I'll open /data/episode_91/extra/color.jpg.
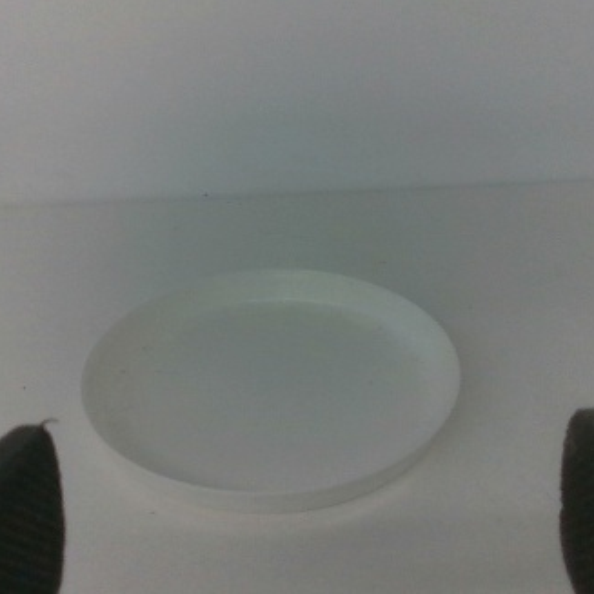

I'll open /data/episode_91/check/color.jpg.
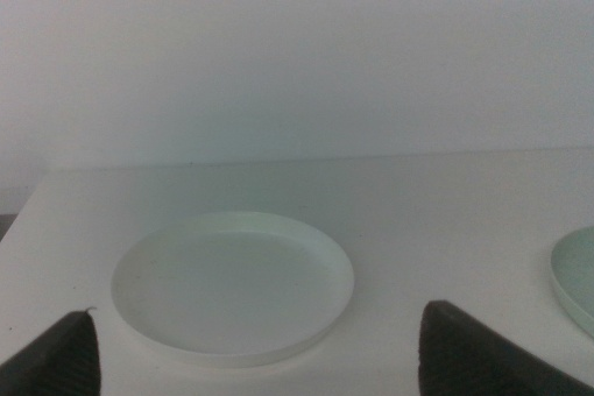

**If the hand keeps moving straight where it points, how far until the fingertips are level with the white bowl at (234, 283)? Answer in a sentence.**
The approach-axis offset between the TCP and the white bowl at (234, 283) is 279 millimeters.

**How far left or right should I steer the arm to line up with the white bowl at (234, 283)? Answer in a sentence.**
Seen from the wrist camera, the white bowl at (234, 283) is offset from the fingertips by 9 millimeters left.

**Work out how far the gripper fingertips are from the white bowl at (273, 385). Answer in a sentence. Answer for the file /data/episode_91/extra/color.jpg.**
The white bowl at (273, 385) lies roughly 308 millimeters from the fingertips.

